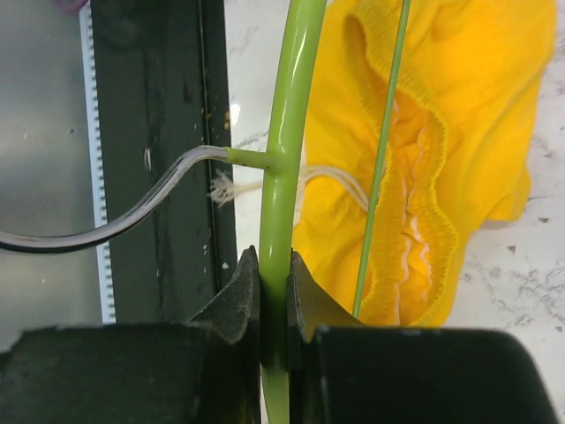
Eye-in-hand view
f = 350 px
which farther the white marbled table at (530, 291) vs the large bright yellow fabric shorts at (477, 132) = white marbled table
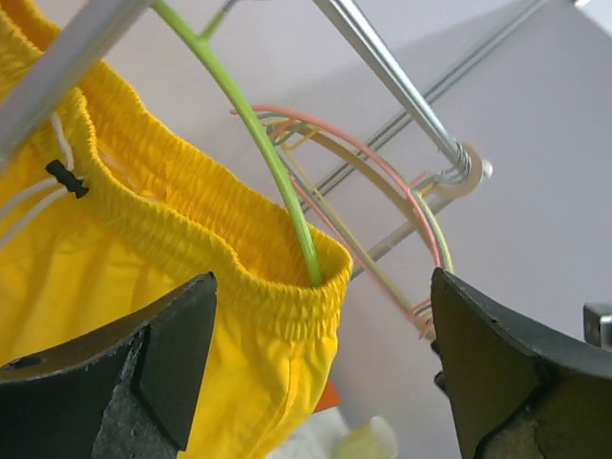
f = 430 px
which farther the shorts at (117, 280) vs the pale green cup at (370, 445) = pale green cup
